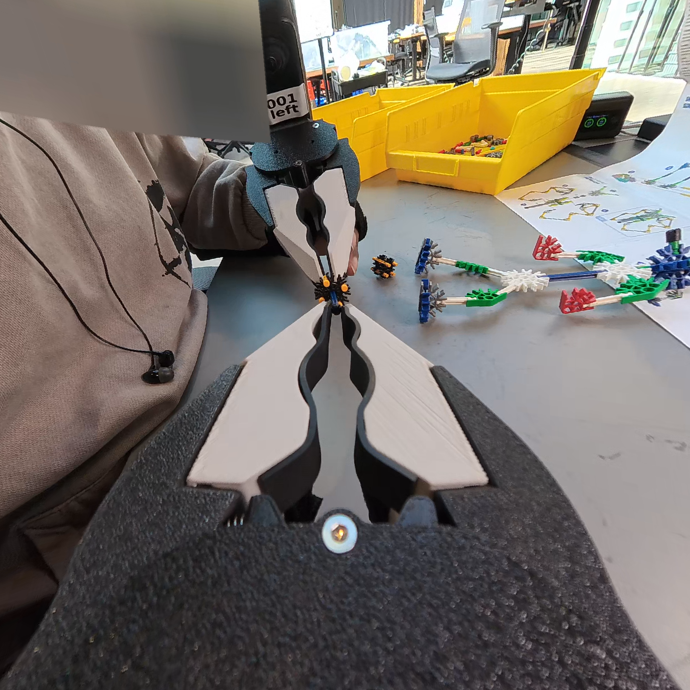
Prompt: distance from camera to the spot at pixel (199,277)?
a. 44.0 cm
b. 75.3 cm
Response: a

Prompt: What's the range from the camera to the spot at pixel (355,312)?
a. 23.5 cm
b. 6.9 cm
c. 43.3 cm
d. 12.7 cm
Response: d

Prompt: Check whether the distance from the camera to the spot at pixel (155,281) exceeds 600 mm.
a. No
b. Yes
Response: a

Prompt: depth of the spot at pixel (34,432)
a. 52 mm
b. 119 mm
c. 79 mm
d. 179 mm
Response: d

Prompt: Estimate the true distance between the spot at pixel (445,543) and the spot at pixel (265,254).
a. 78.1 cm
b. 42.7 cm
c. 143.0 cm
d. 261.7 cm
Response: b

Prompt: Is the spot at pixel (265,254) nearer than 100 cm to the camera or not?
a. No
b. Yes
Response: b

